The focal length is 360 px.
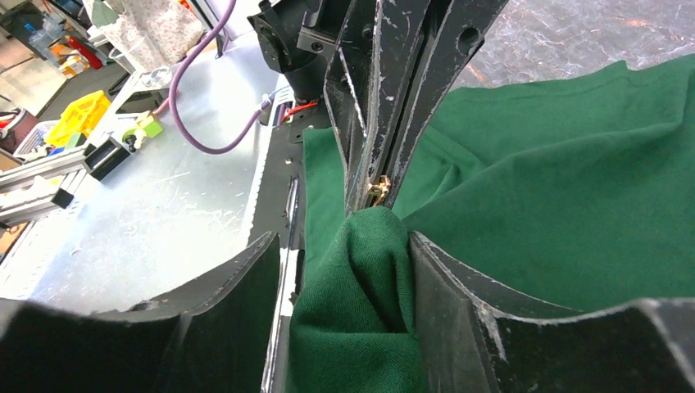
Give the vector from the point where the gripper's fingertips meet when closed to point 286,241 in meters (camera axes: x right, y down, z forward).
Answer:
(-0.061, 0.029, 0.228)

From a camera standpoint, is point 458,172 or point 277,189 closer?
point 458,172

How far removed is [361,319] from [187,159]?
0.507m

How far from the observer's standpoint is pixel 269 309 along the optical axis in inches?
4.70

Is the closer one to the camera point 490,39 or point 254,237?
point 254,237

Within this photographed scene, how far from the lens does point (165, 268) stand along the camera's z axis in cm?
41.9

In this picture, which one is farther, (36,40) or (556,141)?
(36,40)

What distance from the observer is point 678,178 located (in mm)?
263

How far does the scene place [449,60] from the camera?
0.128 meters

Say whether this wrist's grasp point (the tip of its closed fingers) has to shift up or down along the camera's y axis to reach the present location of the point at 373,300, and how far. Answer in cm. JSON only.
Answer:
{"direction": "down", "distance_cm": 1.8}

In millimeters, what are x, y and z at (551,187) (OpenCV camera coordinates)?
(162, -8, 277)

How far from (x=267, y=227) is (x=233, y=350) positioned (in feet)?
1.055

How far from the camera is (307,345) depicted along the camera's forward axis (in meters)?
0.110

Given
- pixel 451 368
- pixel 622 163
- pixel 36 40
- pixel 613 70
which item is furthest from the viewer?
pixel 36 40

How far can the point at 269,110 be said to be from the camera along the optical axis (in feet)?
1.790

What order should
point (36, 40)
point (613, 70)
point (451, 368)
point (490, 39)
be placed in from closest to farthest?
point (451, 368), point (613, 70), point (490, 39), point (36, 40)

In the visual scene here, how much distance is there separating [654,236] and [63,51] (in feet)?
17.064

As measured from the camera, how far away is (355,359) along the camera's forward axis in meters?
0.109

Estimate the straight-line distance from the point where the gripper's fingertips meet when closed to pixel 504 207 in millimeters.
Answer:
174

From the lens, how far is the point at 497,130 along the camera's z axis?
363 mm

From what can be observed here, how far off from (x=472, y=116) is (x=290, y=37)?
22.3 cm

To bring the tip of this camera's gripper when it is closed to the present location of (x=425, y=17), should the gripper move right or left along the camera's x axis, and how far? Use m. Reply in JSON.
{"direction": "right", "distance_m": 0.030}

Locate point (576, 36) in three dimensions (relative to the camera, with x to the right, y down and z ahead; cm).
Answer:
(26.8, -18.8, 40.7)

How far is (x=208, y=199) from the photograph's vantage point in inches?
18.43

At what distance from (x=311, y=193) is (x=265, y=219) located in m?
0.062

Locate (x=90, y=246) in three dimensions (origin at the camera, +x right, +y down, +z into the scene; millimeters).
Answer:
(-364, 70, 501)

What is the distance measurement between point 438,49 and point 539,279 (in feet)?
0.655
